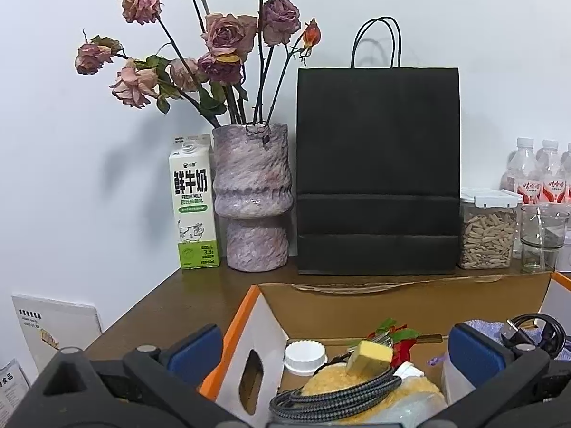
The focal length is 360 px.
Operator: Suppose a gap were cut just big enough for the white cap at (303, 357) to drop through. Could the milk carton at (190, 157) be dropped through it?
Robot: No
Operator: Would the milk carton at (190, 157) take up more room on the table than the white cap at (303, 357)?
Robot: Yes
